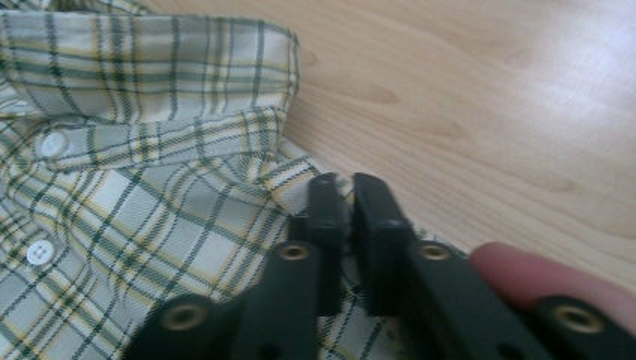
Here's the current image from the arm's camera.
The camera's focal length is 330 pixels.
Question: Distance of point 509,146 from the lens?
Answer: 145 mm

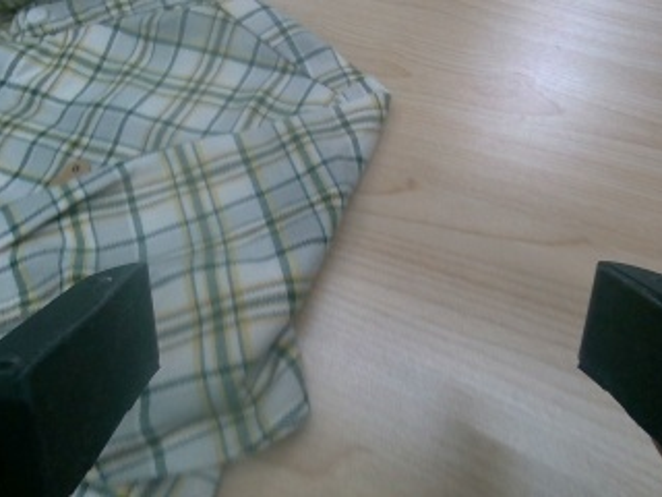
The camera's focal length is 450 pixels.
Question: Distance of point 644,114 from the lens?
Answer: 191 mm

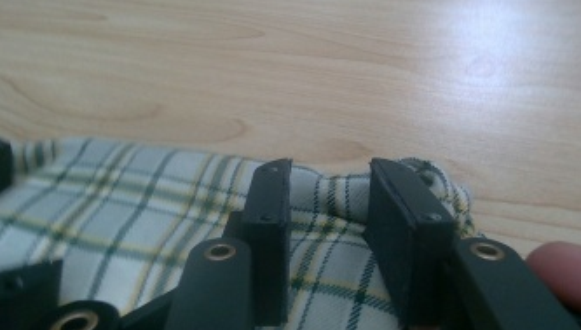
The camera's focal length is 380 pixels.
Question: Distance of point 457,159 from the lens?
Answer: 136 mm

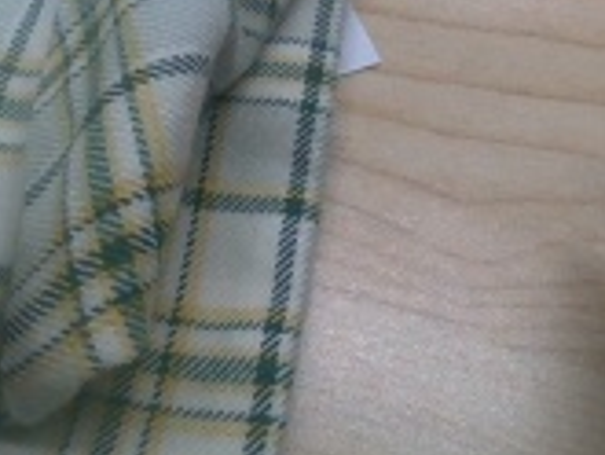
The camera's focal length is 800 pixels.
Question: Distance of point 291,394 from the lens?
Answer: 100 mm

